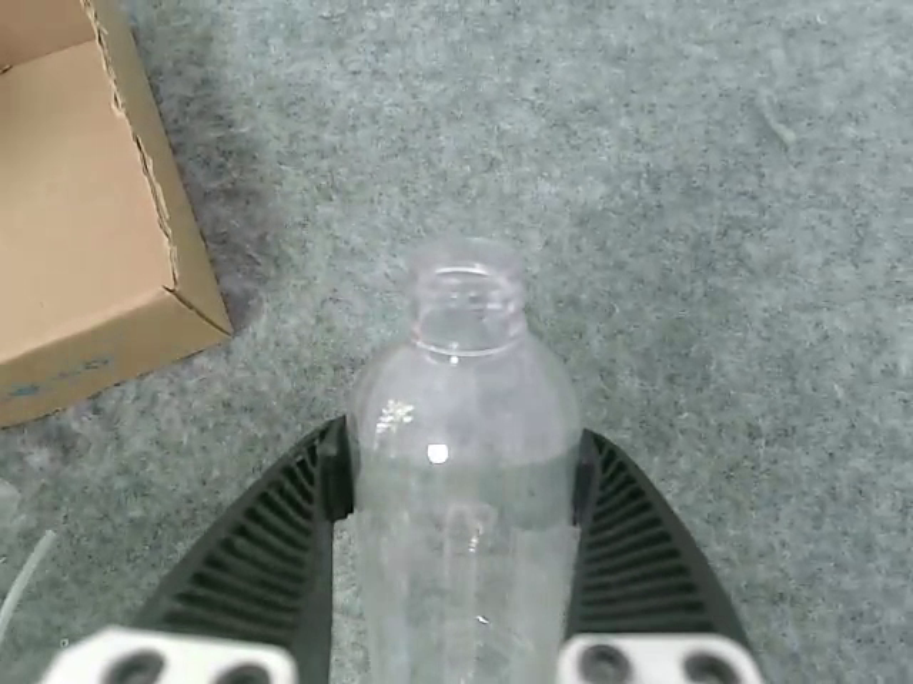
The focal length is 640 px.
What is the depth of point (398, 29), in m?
0.287
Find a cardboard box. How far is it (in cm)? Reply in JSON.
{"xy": [83, 234], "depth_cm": 26.0}
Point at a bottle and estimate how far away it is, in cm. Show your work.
Location: (464, 413)
Endpoints: (354, 460), (575, 460)
Apparent size = 575 - 354 = 221 px
Physical size ≈ 4.6 cm
Distance from the camera = focal length * physical size / apparent size = 640 * 4.6 / 221 = 13.3 cm
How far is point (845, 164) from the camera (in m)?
0.265
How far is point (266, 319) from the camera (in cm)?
24.9
